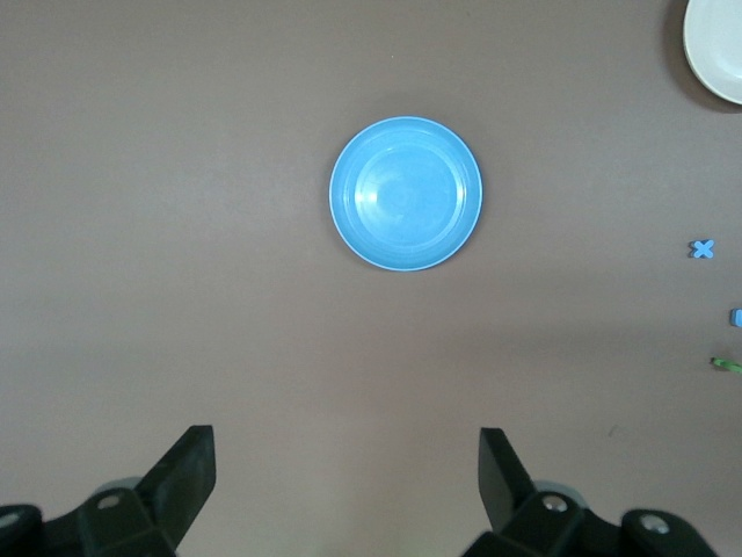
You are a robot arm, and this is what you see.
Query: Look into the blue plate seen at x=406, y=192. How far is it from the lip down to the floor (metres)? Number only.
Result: 0.018
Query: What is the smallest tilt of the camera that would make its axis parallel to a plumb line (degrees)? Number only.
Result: 7
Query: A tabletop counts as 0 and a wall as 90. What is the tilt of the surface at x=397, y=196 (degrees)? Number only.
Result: 2
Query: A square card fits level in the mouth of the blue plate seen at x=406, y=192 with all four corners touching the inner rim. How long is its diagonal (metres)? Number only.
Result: 0.187
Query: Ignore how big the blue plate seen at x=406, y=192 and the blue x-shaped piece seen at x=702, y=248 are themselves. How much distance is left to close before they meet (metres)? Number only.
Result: 0.291
